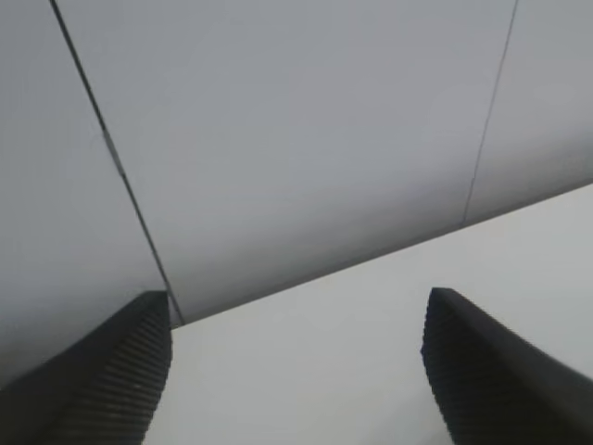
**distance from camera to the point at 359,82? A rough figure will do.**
47 centimetres

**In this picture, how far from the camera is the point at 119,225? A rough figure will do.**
45 centimetres

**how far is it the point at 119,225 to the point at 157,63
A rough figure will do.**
16 centimetres

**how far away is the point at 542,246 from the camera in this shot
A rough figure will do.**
56 centimetres

